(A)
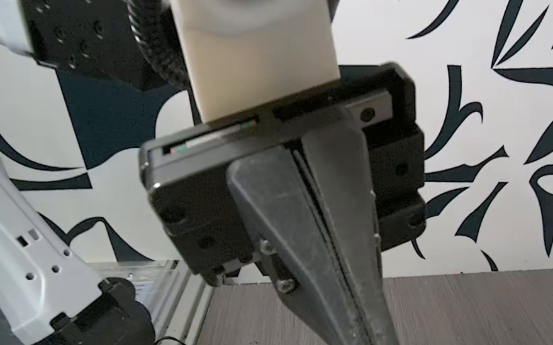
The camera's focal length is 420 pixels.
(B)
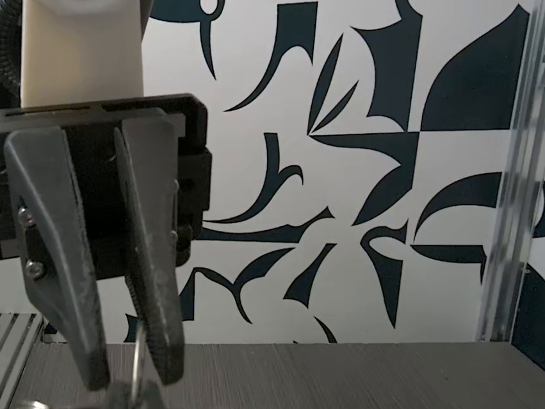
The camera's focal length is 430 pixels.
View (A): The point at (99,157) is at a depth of 70.8 centimetres.
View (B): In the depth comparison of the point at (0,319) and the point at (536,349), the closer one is the point at (0,319).
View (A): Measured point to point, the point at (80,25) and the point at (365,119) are 16.6 centimetres apart.
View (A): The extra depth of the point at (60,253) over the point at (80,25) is 14.4 centimetres.
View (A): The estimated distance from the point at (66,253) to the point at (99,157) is 32.0 centimetres.
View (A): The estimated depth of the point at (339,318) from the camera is 11.1 centimetres.
